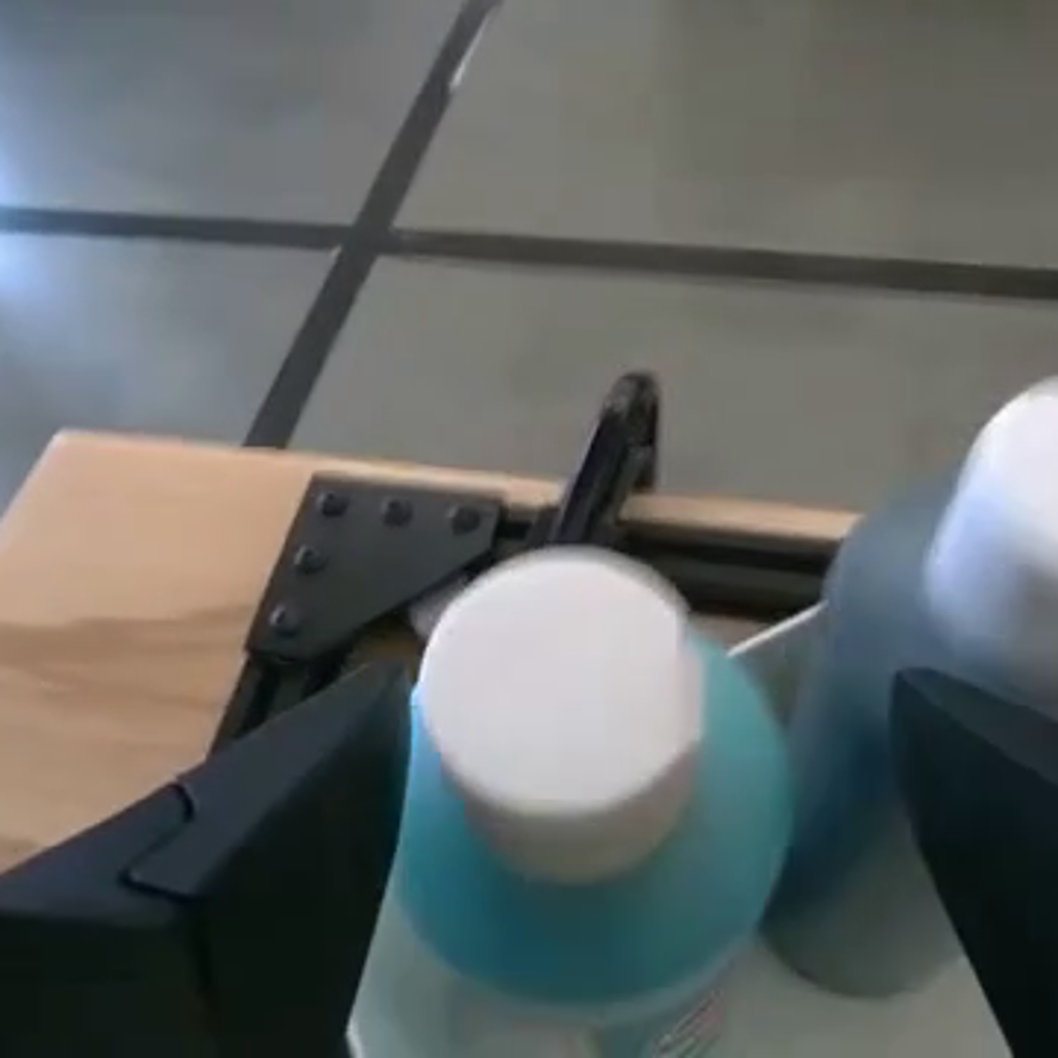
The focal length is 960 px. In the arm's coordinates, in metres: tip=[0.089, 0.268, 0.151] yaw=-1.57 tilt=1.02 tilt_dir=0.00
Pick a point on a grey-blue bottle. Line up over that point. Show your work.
Grey-blue bottle: pixel (1030, 636)
Spot straight below the gripper: (654, 703)
Gap right in the image ≈ 0.038 m
Gap up in the image ≈ 0.000 m
Image right, in the arm's axes = (cos(yaw), sin(yaw)) = (cos(-1.57), sin(-1.57)) = (0.001, -1.000)
Image up, in the arm's axes = (-sin(yaw), cos(yaw)) = (1.000, 0.001)
Move = gap right * image right + gap up * image up = 0.038 * (0.001, -1.000) + 0.000 * (1.000, 0.001) = (0.000, -0.038) m
New position = tip + move = (0.089, 0.268) + (0.000, -0.038) = (0.089, 0.230) m
Distance to move = sqrt(0.000^2 + (-0.038)^2) = 0.038 m
Already lined up (within 0.02 m)? 0.038 >= 0.02, so no
